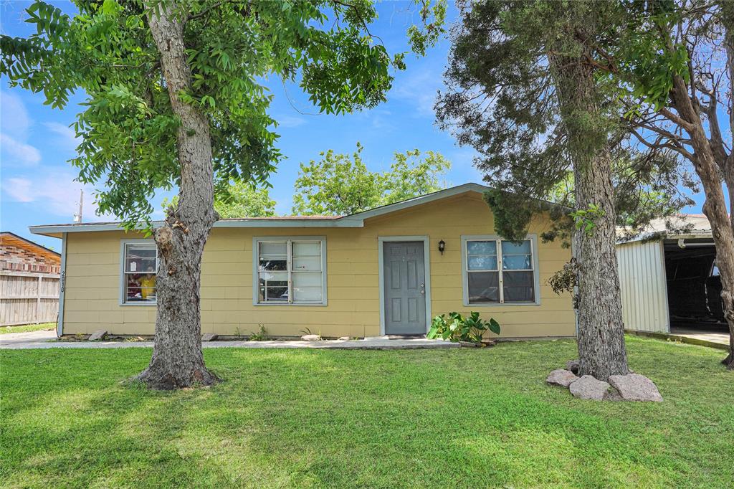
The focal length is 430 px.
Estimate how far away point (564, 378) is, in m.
4.742
